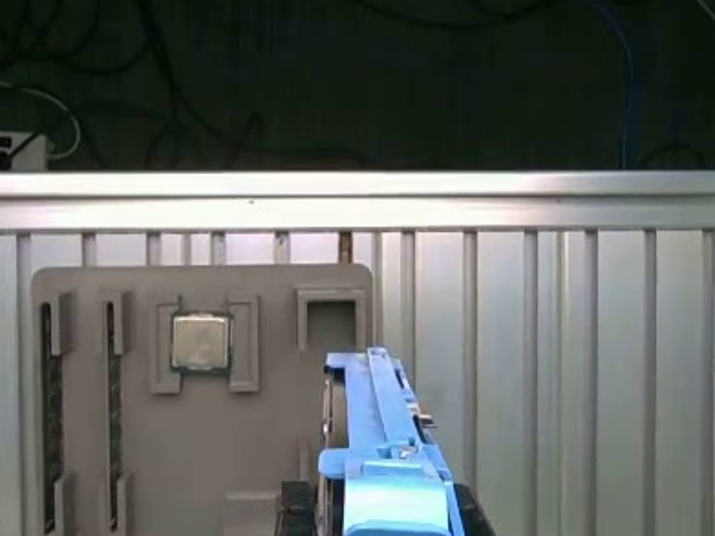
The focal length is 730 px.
How far would I have to move to get from the grey fixture plate at pixel (203,394) to the surface at (414,297) in a straight line?
A. 14.4 centimeters
B. 4.3 centimeters
C. 6.4 centimeters
D. 9.6 centimeters
=> A.
What depth does the camera see the surface at (445,516) at?
A. 12.5 centimeters
B. 35.3 centimeters
C. 21.0 centimeters
D. 7.4 centimeters
=> A.
Now find how far the surface at (224,443) is from the surface at (231,6).
A. 64.1 centimeters
B. 100.9 centimeters
C. 249.9 centimeters
D. 158.8 centimeters
=> B.
i need the depth for the grey fixture plate at pixel (203,394)
A. 94.1 centimeters
B. 9.7 centimeters
C. 44.2 centimeters
D. 20.7 centimeters
=> C.
Work out how far the surface at (150,2) is from the surface at (628,218).
A. 104.8 centimeters
B. 71.7 centimeters
=> A.
need distance the surface at (130,418) to the surface at (445,516)
A. 6.3 centimeters
B. 35.4 centimeters
C. 19.9 centimeters
D. 11.2 centimeters
=> B.
Range to the surface at (414,297)?
A. 11.1 centimeters
B. 46.4 centimeters
C. 22.7 centimeters
=> B.
Under 67 centimeters from the camera, the surface at (130,418)?
A. No
B. Yes
=> B.
